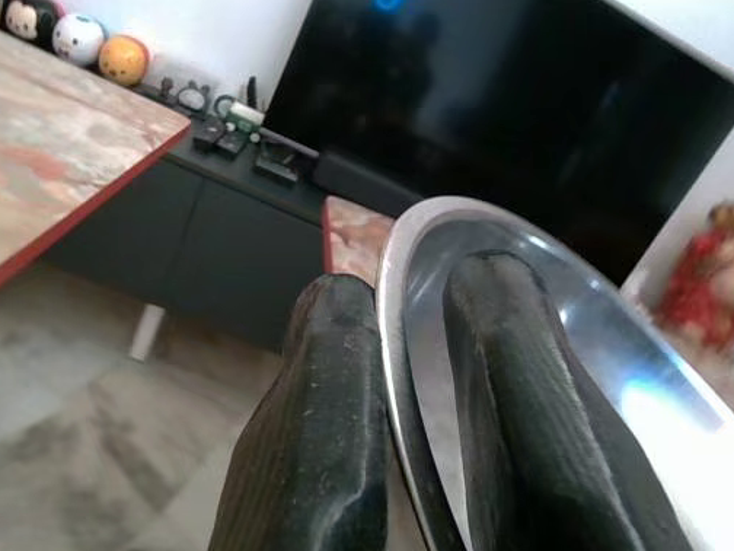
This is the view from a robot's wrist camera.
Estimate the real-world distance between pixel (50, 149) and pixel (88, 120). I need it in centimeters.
13.0
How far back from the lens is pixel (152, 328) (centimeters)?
141.2
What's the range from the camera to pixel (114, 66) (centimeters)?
136.7
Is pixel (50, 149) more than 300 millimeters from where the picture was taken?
Yes.
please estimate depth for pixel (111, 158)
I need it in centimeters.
60.3
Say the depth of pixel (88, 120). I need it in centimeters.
67.0
